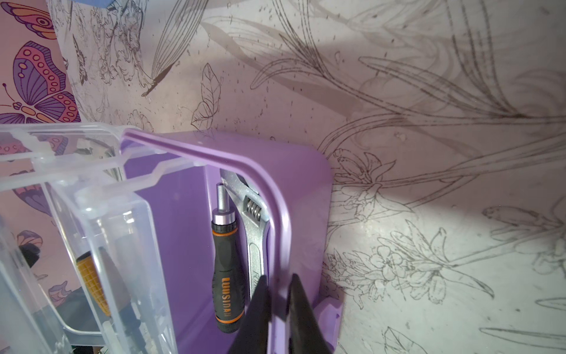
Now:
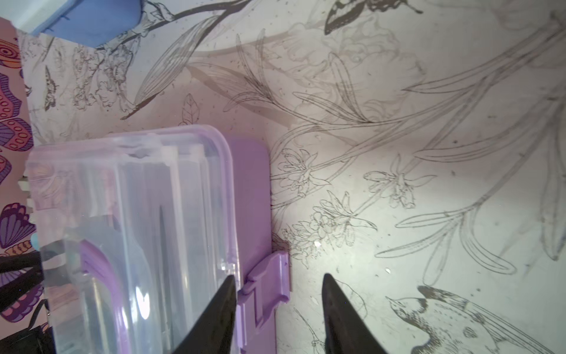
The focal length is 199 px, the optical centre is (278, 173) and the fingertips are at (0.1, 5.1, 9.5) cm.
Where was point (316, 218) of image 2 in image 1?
[382, 253]
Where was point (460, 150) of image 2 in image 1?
out of view
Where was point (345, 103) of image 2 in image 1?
[466, 77]
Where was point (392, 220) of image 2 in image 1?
[531, 292]
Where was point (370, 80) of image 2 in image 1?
[541, 26]
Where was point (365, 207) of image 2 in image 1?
[475, 259]
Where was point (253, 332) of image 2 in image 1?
out of view
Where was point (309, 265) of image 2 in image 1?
[364, 306]
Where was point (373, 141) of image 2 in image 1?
[522, 154]
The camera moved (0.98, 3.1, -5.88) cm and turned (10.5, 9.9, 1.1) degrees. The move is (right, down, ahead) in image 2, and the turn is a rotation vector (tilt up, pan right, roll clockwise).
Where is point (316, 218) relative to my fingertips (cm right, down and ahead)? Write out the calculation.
In image 1: (382, 253)
Lens distortion: small
Corrected for the turn = (382, 253) rotated by (-10.5, -9.9, -1.1) degrees = (351, 289)
Disparity in y = 289 - 218 = 71 px
Pixels from centre = 289 - 173 = 116 px
Depth = (focal length * move down - pixels from centre * move ahead) / disparity = (199 * 3.1 - 116 * (-5.88)) / 71 = (616.9 - (-682.08)) / 71 = 1298.98 / 71 = 18.3 cm
Right of the camera ~ 3.6 cm
Down from the camera ~ 3.8 cm
Offset = (right, down, depth) - fingertips = (3.6, 3.8, 18.3) - (0.1, 5.1, 9.5) = (3.5, -1.3, 8.8) cm
Would closing now pinch that exact spot? no
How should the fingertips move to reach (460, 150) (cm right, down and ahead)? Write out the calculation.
In image 1: out of view, so can't triangulate
Depth by eye ~ 13.5 cm
Right of the camera = (x - centre x) * depth / focal length = (460 - 278) * 13.5 / 199 = 12.3 cm
Down from the camera = (y - centre y) * depth / focal length = (150 - 173) * 13.5 / 199 = -1.6 cm
Offset = (right, down, depth) - fingertips = (12.3, -1.6, 13.5) - (0.1, 5.1, 9.5) = (12.2, -6.7, 4.0) cm
Would closing now pinch that exact spot? no
